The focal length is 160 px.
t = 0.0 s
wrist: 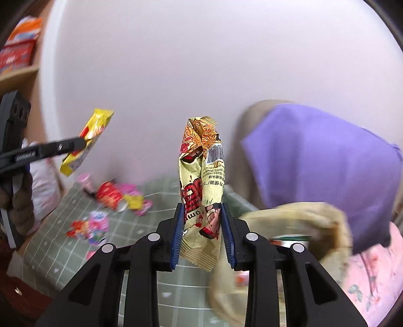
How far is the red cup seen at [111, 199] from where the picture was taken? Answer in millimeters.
370 mm
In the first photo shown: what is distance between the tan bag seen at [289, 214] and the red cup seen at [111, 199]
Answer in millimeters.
434 mm
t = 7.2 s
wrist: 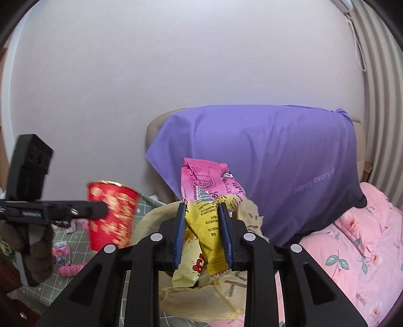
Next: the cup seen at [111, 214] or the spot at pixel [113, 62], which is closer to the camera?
The cup seen at [111, 214]
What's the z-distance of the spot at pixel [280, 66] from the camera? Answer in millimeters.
447 mm
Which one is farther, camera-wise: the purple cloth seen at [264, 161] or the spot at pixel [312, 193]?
The spot at pixel [312, 193]
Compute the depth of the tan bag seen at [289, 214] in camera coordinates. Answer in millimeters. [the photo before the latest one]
254 mm
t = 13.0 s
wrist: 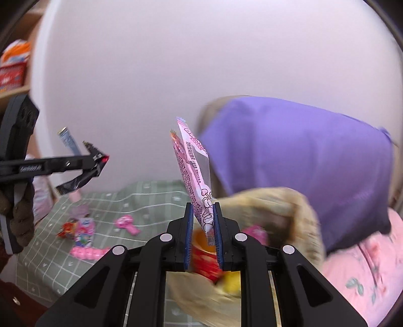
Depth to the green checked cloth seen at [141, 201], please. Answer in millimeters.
403 mm
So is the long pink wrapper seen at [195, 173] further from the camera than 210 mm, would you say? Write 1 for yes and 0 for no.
0
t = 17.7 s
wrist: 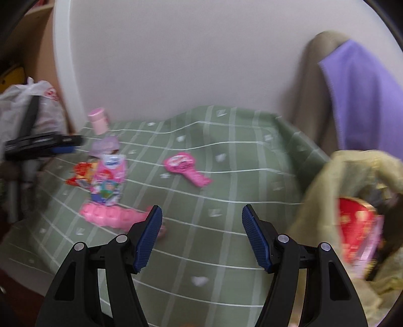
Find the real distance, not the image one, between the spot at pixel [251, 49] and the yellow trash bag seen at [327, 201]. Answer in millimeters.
279 mm
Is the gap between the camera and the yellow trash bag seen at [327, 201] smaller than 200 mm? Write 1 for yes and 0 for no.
1
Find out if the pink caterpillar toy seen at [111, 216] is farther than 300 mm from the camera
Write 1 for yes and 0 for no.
0
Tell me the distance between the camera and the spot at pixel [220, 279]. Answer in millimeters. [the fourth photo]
153 mm
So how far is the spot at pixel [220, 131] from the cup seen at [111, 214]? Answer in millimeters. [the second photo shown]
310 mm
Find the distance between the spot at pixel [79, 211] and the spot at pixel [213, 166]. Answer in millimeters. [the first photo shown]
461 mm
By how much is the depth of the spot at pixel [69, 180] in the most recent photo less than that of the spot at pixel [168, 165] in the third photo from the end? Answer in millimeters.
163 mm
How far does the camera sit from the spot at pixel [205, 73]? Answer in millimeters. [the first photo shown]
315 mm
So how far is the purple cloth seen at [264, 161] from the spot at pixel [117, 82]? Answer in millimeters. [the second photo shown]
466 mm
